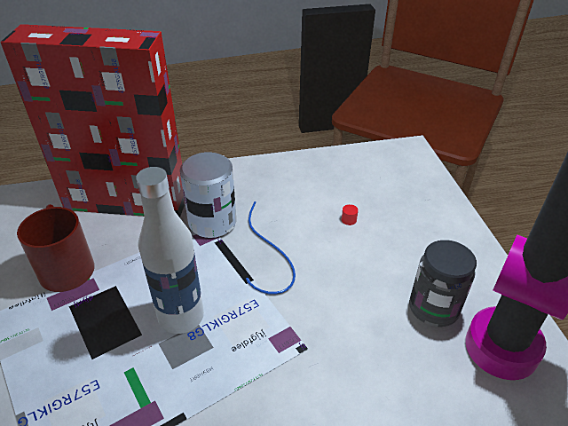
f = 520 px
Seen from the camera, the cylinder near column 350, row 215 lies at a depth of 792 mm.
The can near column 209, row 193 sits 719 mm from the camera.
The scene depth at the spot at pixel column 536, row 113 is 2448 mm.
The box near column 98, row 112 lies at roughly 692 mm from the camera.
Along the camera's viewing axis, the mug near column 61, row 256 is 667 mm out.
The depth of the spot at pixel column 414, row 59 is 2838 mm.
